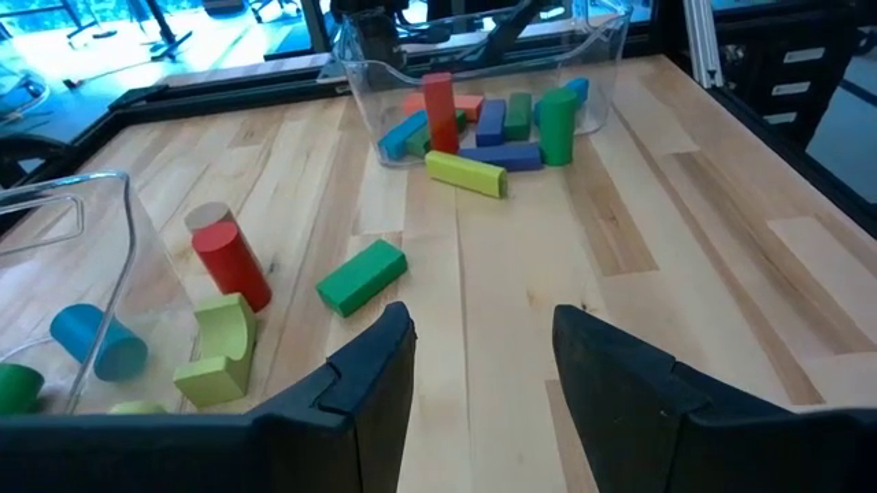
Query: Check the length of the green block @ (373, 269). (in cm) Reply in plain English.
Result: My estimate is 6.2 centimetres.
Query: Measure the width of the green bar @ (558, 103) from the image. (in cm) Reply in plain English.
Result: About 2.9 centimetres, judging by the image.
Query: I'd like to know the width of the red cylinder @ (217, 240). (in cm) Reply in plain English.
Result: Maybe 2.7 centimetres.
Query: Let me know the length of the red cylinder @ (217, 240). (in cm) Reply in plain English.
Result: Maybe 6.7 centimetres.
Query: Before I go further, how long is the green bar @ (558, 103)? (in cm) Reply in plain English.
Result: I'd guess 6.5 centimetres.
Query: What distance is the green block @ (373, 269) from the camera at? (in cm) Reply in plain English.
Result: Around 30.9 centimetres.
